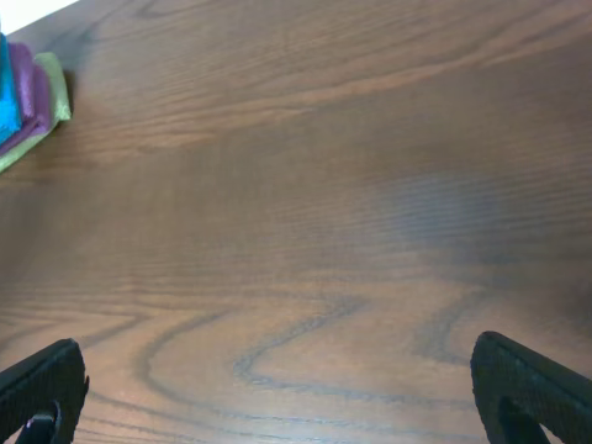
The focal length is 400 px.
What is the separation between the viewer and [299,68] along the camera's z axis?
1.292 ft

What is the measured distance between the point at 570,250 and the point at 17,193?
22.86 inches

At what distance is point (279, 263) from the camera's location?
32.4 cm

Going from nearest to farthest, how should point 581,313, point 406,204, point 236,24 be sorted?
point 581,313 → point 406,204 → point 236,24

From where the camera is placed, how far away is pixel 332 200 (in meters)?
0.328

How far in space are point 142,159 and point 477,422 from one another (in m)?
0.381

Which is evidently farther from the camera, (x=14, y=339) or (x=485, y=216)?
(x=14, y=339)

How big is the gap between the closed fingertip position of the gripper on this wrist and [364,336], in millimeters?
199

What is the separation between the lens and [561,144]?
0.928 feet

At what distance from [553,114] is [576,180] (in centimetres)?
5.4

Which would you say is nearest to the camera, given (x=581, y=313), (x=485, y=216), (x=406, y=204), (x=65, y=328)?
(x=581, y=313)

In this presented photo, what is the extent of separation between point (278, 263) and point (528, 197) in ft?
0.602

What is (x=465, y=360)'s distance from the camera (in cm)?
25.5

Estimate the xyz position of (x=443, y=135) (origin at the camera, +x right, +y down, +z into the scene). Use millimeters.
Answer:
(113, -67, 315)

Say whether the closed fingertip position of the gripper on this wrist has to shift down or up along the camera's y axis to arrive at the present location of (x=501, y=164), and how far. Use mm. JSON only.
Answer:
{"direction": "up", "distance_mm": 75}

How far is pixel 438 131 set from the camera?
318 millimetres

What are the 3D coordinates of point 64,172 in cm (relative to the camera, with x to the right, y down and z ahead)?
(-28.4, -6.1, 47.0)

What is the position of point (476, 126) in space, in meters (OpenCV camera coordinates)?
(0.135, -0.072, 0.309)

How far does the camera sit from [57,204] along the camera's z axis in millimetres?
453

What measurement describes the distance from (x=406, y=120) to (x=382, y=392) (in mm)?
208

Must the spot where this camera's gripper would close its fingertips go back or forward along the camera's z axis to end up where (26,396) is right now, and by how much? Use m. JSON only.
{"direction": "back", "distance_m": 0.022}

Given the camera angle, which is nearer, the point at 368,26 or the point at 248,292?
the point at 248,292

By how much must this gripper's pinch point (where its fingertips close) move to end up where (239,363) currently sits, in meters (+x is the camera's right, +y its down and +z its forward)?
(-0.037, 0.074, 0.210)

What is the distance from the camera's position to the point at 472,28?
1.118 ft

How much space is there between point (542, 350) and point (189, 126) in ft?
1.180

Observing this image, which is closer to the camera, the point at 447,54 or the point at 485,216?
the point at 485,216

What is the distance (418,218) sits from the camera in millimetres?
298
